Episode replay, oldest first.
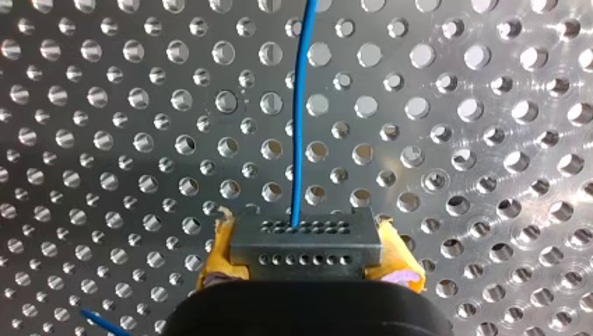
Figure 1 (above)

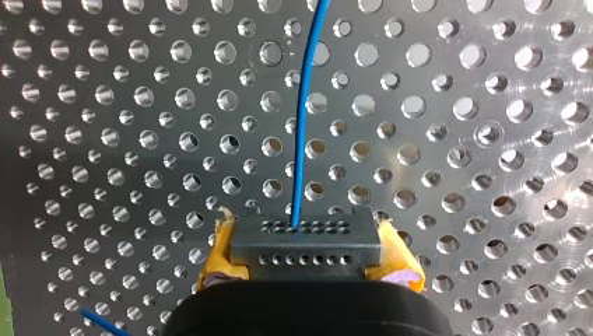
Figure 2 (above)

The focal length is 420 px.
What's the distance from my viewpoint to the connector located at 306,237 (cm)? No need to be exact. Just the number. 13
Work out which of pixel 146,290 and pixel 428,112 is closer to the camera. pixel 428,112
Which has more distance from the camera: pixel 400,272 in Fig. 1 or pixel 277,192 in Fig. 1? pixel 277,192 in Fig. 1
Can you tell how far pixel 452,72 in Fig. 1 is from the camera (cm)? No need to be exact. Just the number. 16
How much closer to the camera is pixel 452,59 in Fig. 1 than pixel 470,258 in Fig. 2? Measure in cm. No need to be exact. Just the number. 3
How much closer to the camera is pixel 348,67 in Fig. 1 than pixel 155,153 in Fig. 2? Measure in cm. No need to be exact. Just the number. 3
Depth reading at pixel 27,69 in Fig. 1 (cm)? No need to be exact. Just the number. 19
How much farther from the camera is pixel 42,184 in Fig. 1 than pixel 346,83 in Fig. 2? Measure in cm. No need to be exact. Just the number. 3
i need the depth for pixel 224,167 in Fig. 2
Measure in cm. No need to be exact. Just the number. 20
